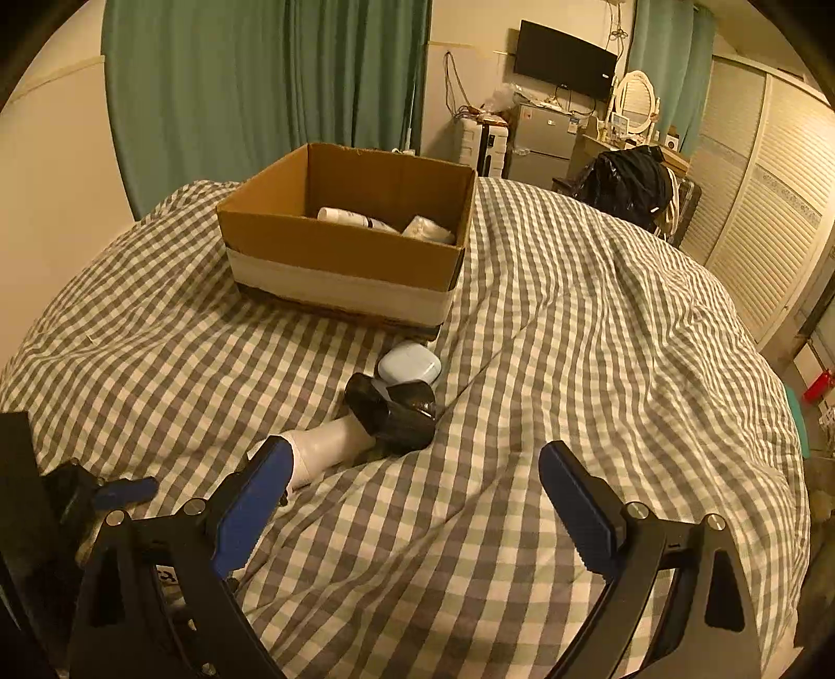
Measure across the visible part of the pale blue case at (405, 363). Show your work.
Real size ≈ 5.6 cm
Endpoints: (378, 363), (441, 364)
Apparent size = √((441 - 378)² + (364 - 363)²) = 63 px
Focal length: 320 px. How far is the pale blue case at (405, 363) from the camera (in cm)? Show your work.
Distance from the camera = focal length × real size / apparent size = 320 × 5.6 / 63 = 28.4 cm
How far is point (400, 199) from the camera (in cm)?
37.2
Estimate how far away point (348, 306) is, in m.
0.278
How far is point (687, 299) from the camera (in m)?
0.367
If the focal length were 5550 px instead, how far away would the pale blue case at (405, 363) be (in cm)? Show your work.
Distance from the camera = focal length × real size / apparent size = 5550 × 5.6 / 63 = 493.3 cm
